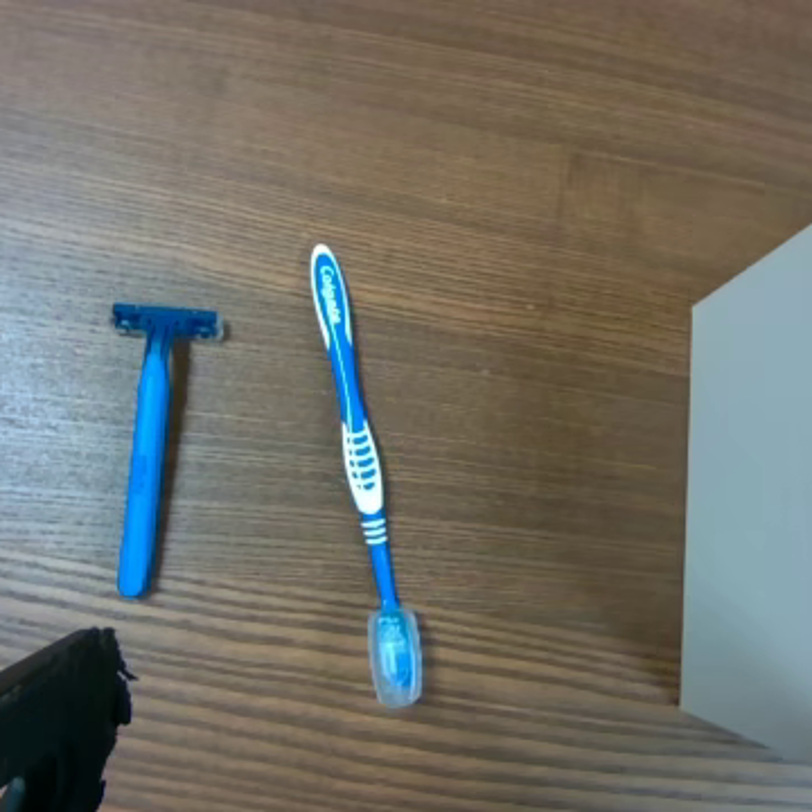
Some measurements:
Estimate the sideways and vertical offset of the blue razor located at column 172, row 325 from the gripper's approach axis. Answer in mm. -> 120 millimetres to the left, 25 millimetres down
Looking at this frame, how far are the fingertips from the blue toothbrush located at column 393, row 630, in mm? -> about 190 millimetres
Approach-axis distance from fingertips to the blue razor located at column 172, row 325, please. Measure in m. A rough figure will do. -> about 0.20 metres
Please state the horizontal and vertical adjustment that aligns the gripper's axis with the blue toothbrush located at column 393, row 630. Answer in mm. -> 31 millimetres to the left, 124 millimetres down
